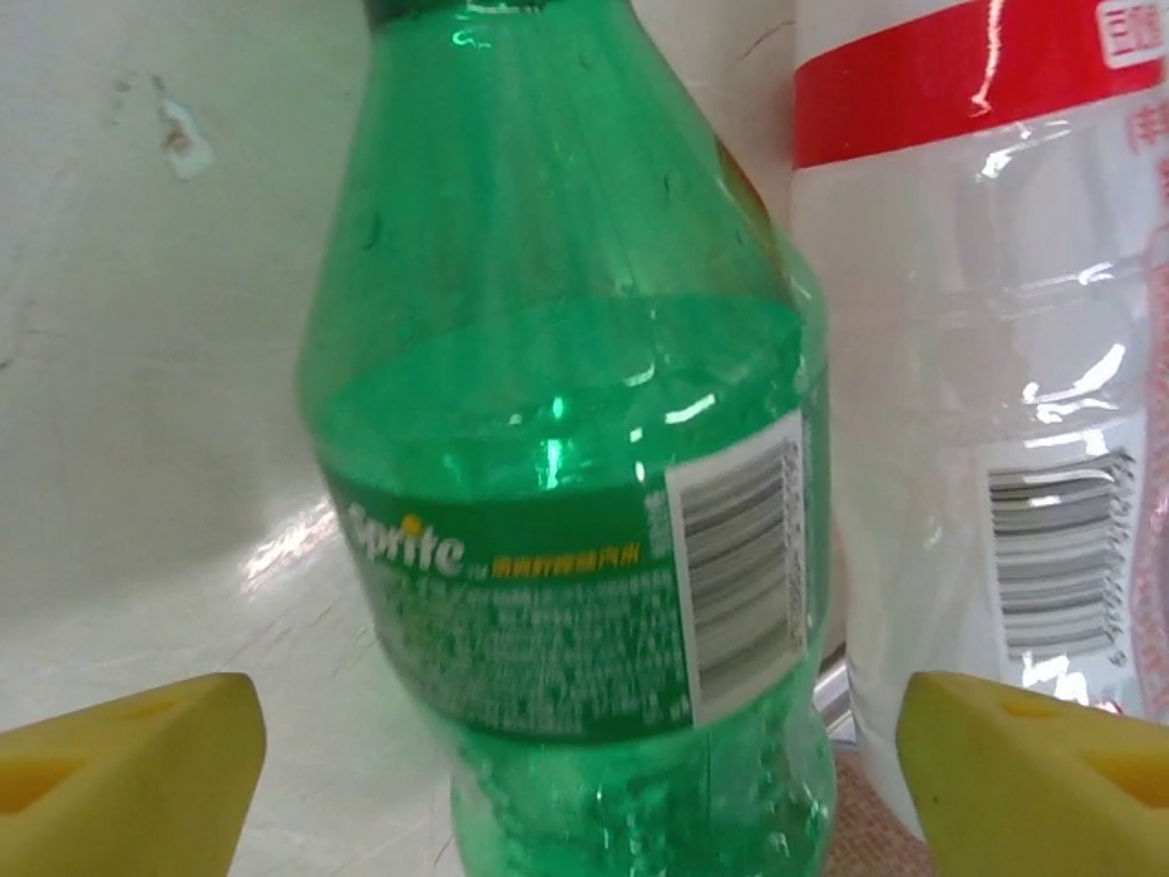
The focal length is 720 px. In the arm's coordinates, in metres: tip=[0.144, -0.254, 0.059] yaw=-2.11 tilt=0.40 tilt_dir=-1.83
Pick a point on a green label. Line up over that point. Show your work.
Green label: pixel (530, 616)
Where the gripper would land: (580, 712)
Gap right in the image ≈ -0.011 m
Gap up in the image ≈ 0.026 m
Image right, in the arm's axes = (cos(yaw), sin(yaw)) = (cos(-2.11), sin(-2.11)) = (-0.513, -0.858)
Image up, in the arm's axes = (-sin(yaw), cos(yaw)) = (0.858, -0.513)
Move = gap right · image right + gap up · image up = -0.011 · (-0.513, -0.858) + 0.026 · (0.858, -0.513) = (0.028, -0.004) m
Goal = tip + move = (0.144, -0.254) + (0.028, -0.004) = (0.172, -0.258) m
Distance to move = √(0.028² + (-0.004)²) = 0.028 m
Lined up before the move (within 0.02 m)? 0.028 ≥ 0.02, so no
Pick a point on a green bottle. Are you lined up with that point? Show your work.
Green bottle: pixel (567, 402)
Where the gripper would land: (580, 712)
Gap right in the image ≈ -0.007 m
Gap up in the image ≈ 0.046 m
Image right, in the arm's axes = (cos(yaw), sin(yaw)) = (cos(-2.11), sin(-2.11)) = (-0.513, -0.858)
Image up, in the arm's axes = (-sin(yaw), cos(yaw)) = (0.858, -0.513)
Move = gap right · image right + gap up · image up = -0.007 · (-0.513, -0.858) + 0.046 · (0.858, -0.513) = (0.043, -0.018) m
Goal = tip + move = (0.144, -0.254) + (0.043, -0.018) = (0.187, -0.272) m
Distance to move = √(0.043² + (-0.018)²) = 0.047 m
Lined up (within 0.02 m)? 0.047 ≥ 0.02, so no
